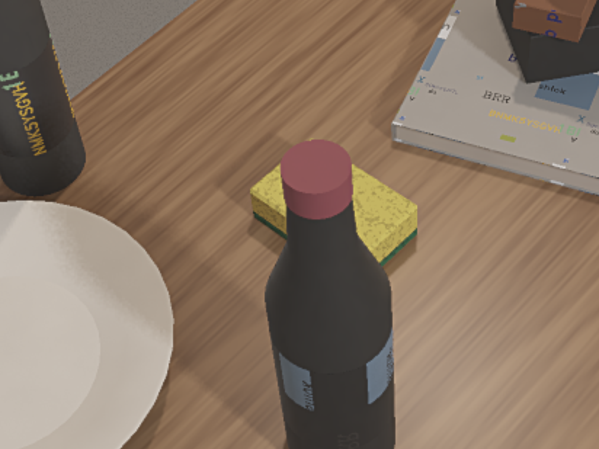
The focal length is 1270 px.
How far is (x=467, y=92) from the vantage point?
847 mm

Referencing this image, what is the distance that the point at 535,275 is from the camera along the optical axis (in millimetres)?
774

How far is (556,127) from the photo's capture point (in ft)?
2.70

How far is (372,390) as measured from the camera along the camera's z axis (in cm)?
63.2

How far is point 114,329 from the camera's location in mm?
761

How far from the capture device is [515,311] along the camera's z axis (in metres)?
0.76

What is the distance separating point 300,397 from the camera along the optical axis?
63.5cm

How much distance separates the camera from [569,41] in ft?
2.70

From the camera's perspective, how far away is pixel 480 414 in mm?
719
